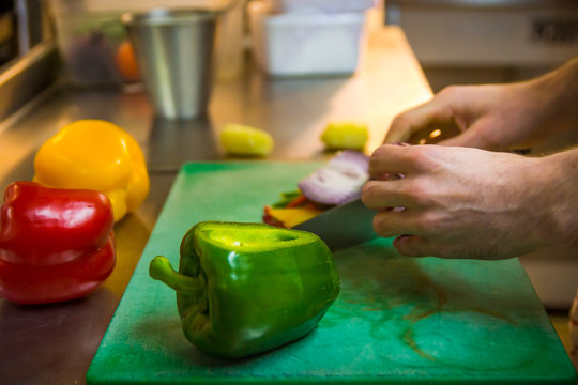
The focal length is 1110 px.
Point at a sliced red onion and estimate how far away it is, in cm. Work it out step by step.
Pixel: (337, 179)
Edge pixels: (305, 196), (368, 162)
Size in the image = sqrt((368 - 305)**2 + (196 - 162)**2) = 72 px
Physical size ~ 5.8 cm
Distance from the camera = focal length * physical size / size in the image = 1110 * 5.8 / 72 = 89.4 cm
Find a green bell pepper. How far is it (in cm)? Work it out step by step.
Pixel: (248, 286)
Edge pixels: (154, 277), (338, 281)
Size in the image = sqrt((338 - 154)**2 + (281 - 277)**2) = 184 px
Physical size ~ 11.9 cm
Distance from the camera = focal length * physical size / size in the image = 1110 * 11.9 / 184 = 71.8 cm
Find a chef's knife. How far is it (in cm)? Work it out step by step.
Pixel: (343, 226)
Edge pixels: (293, 228), (373, 220)
Size in the image = sqrt((373 - 293)**2 + (228 - 220)**2) = 80 px
Physical size ~ 6.2 cm
Distance from the camera = focal length * physical size / size in the image = 1110 * 6.2 / 80 = 86.0 cm
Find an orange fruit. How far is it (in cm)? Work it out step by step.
Pixel: (126, 62)
Edge pixels: (122, 43), (132, 80)
Size in the image = sqrt((132 - 122)**2 + (80 - 43)**2) = 38 px
Physical size ~ 4.6 cm
Distance from the camera = focal length * physical size / size in the image = 1110 * 4.6 / 38 = 134.4 cm
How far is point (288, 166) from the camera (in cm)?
104.3
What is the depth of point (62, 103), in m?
1.282
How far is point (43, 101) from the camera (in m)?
1.286
